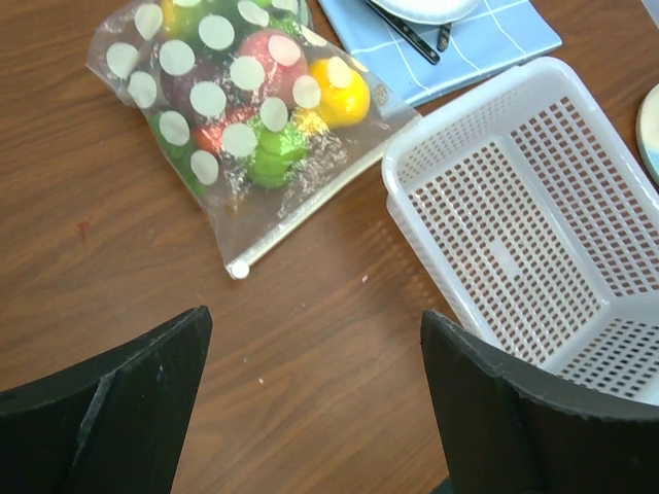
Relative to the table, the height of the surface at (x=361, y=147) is 2 inches.
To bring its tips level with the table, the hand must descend 11 inches.
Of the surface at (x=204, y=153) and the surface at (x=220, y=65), the surface at (x=204, y=153) is lower.
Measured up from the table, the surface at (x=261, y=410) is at 0 inches.
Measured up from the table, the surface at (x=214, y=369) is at 0 inches.
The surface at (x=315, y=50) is 4 inches above the table.
